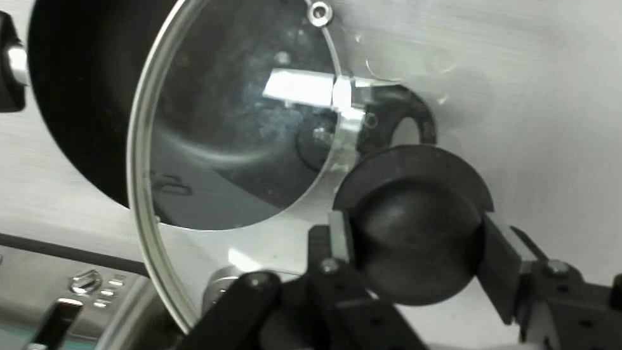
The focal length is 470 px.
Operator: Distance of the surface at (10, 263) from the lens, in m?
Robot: Roughly 0.535 m.
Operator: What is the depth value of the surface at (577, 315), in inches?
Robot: Its depth is about 3.8 in.
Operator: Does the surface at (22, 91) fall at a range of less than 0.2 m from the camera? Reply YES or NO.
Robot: NO
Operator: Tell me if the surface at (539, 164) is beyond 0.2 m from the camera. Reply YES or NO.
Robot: YES
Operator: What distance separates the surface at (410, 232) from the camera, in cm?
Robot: It's 15.5 cm away.
